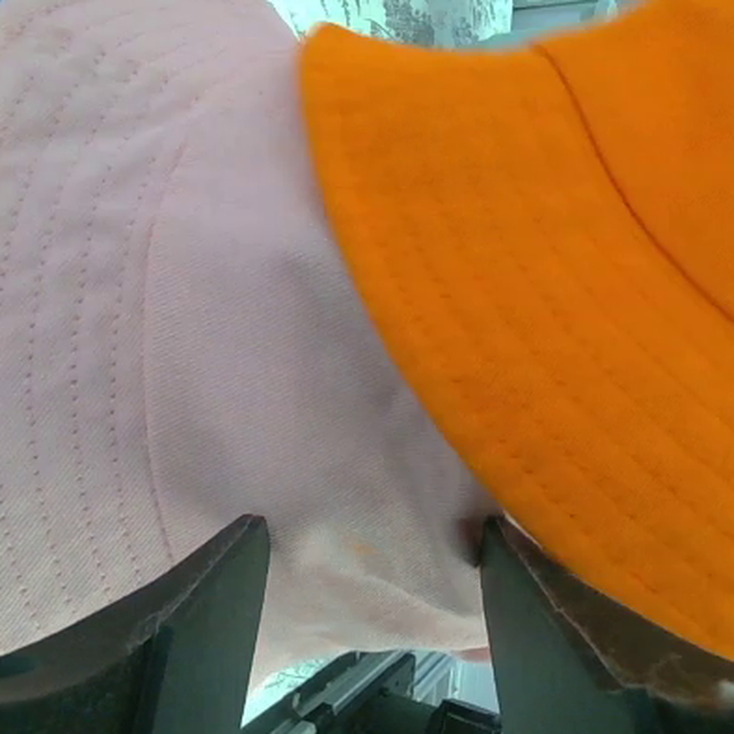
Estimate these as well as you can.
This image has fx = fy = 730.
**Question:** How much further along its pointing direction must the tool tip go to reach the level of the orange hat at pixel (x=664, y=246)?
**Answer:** 2.6 centimetres.

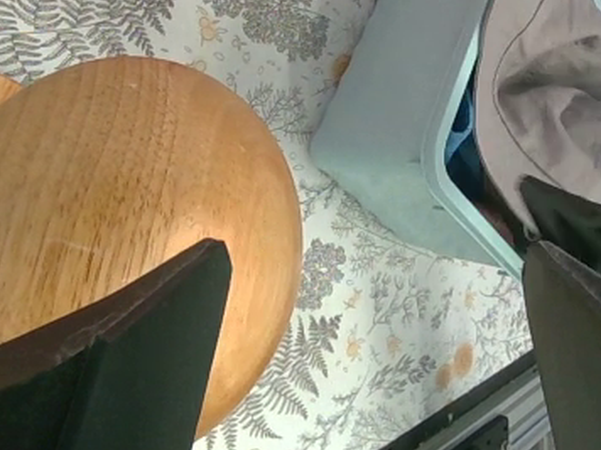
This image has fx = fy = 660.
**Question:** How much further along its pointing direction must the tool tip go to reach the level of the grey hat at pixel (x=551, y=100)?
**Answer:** 30.4 centimetres.

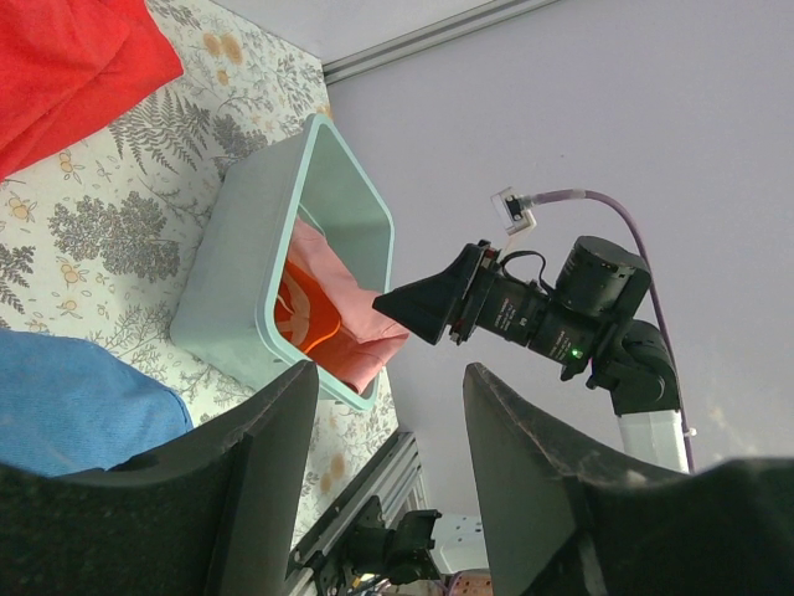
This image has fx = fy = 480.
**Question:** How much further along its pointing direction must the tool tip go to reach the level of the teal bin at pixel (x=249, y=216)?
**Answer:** 31.8 centimetres.

